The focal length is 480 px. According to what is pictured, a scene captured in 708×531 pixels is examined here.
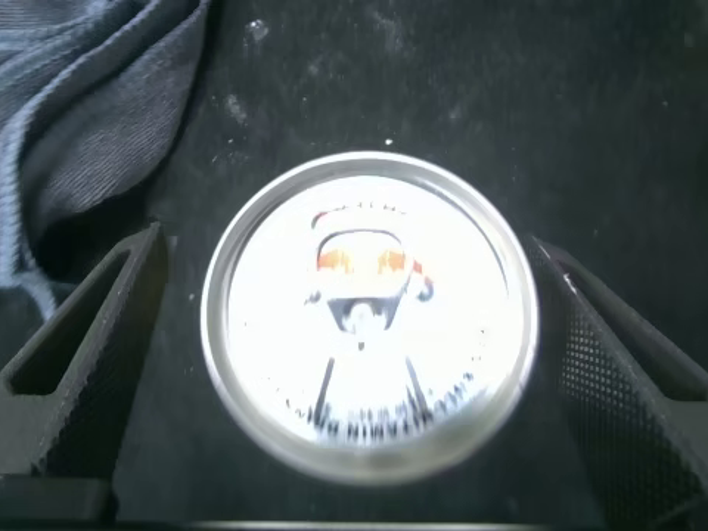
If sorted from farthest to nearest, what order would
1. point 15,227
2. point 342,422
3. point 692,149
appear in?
1. point 692,149
2. point 15,227
3. point 342,422

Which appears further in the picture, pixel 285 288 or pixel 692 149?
pixel 692 149

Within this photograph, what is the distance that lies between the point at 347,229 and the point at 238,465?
0.13m

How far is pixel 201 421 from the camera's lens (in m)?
0.17

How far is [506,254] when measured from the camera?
85 millimetres

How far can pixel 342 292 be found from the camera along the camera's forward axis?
86 mm

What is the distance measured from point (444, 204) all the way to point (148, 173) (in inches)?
4.96

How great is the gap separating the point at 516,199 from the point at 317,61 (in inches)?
3.32

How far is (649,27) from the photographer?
0.17 metres

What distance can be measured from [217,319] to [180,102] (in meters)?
0.11

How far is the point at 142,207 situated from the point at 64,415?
120 mm

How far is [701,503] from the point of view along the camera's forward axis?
2.76 inches

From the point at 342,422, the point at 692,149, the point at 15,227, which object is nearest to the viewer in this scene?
the point at 342,422

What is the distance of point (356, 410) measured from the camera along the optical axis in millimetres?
83

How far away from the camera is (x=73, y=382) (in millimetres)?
73

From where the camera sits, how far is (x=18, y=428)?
0.07 m

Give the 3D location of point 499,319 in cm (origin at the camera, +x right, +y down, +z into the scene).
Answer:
(2.4, 0.9, 8.4)

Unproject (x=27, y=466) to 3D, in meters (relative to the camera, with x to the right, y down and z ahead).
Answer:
(-0.044, 0.027, 0.060)

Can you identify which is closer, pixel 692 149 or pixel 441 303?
pixel 441 303

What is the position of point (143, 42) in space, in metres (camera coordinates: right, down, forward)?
(-0.068, -0.073, 0.149)

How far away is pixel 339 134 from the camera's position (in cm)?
17.0

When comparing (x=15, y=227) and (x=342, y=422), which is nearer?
(x=342, y=422)

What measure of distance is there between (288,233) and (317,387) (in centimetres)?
2.8
